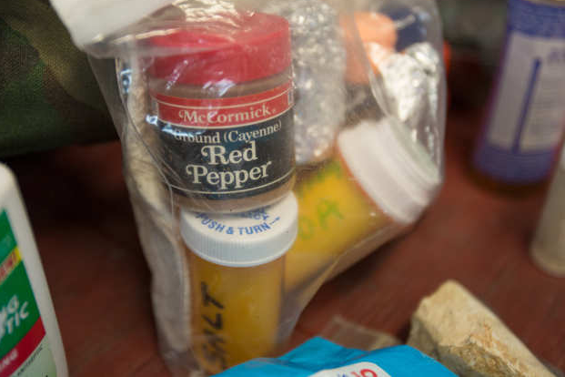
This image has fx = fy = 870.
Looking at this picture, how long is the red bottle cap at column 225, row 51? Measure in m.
0.04 meters
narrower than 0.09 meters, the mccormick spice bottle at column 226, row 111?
yes
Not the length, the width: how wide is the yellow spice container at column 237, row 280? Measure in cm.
3 centimeters
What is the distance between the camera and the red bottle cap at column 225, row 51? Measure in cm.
26 centimeters
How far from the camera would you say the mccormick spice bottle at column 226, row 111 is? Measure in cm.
27 centimeters
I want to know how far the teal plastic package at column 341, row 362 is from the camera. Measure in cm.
28 centimeters
